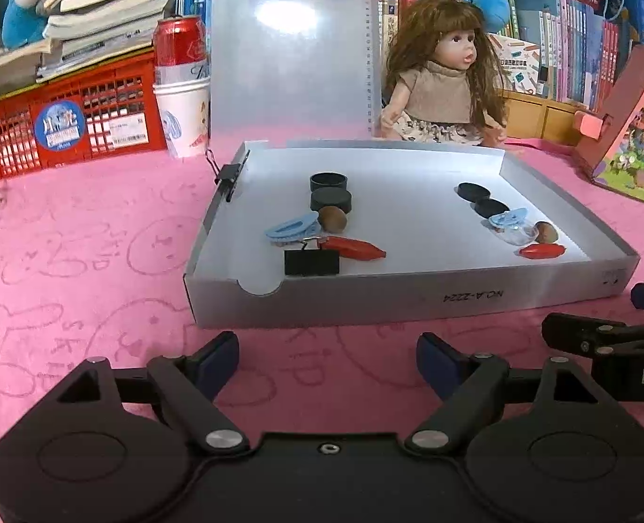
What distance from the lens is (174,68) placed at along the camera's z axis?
0.344 metres

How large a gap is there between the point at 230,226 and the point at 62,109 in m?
0.411

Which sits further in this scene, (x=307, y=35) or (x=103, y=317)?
(x=307, y=35)

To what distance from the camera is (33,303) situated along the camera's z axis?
0.183 metres

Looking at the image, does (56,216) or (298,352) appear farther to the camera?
(56,216)

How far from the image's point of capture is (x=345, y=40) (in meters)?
0.399

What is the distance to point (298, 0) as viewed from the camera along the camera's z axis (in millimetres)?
375

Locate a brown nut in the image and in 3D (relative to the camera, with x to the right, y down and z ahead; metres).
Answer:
(333, 218), at (0.008, -0.031, 0.251)

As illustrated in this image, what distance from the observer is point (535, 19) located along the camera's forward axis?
433 millimetres

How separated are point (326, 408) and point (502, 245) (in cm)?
18.9

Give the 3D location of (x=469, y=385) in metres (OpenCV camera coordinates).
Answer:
(0.037, 0.032, 0.079)

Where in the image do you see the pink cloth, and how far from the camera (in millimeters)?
[73,257], 229 millimeters

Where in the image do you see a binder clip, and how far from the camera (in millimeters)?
(311, 263), 210 millimeters

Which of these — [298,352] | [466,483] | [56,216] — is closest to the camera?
[466,483]

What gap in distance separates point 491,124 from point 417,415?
417 mm

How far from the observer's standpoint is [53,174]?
0.391 meters

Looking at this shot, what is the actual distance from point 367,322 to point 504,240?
150 millimetres

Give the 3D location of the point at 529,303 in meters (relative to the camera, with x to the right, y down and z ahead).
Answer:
(0.126, 0.026, 0.187)

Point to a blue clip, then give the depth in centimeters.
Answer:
[289, 230], 24.0 centimeters

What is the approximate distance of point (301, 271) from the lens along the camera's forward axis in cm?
21.0

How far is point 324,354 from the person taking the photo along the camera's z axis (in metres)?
0.169

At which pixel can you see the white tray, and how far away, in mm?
[426,300], 176 mm
